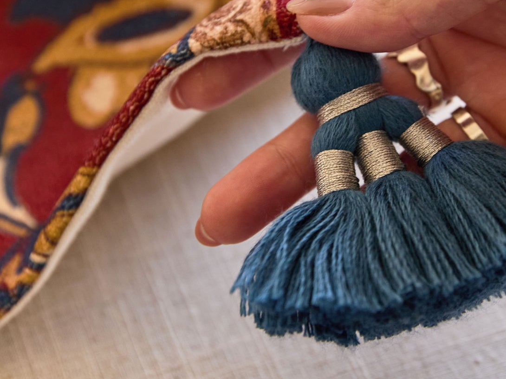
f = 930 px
the teal tassel at pixel (x=399, y=224) depth (millimetres): 197
the spot at (x=213, y=325) depth (millimetres): 236
the gold thread wrap on tassel at pixel (x=351, y=101) depth (millimetres): 214
